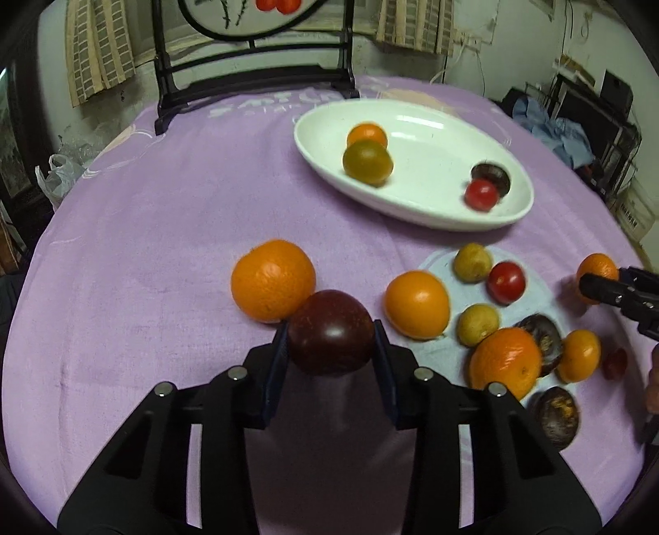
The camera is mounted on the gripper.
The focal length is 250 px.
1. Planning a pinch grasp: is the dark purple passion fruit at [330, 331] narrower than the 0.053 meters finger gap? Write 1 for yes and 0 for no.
1
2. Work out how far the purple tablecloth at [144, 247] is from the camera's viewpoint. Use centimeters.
16.1 centimeters
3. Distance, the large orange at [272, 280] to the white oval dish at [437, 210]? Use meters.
0.107 meters
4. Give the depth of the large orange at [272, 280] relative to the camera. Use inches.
4.4 inches
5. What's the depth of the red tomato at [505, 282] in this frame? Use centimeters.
13.7 centimeters
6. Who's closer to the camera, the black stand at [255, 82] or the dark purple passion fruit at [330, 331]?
the dark purple passion fruit
